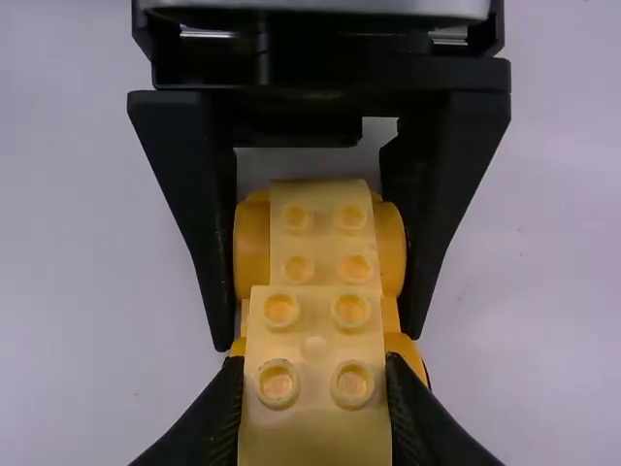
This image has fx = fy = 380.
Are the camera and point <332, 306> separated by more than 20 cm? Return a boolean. False
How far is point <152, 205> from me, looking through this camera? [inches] About 6.3 in
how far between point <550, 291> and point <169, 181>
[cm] About 14.7 cm
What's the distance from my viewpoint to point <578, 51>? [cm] About 21.6 cm
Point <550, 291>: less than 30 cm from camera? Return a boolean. True
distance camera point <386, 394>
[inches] About 3.3 in
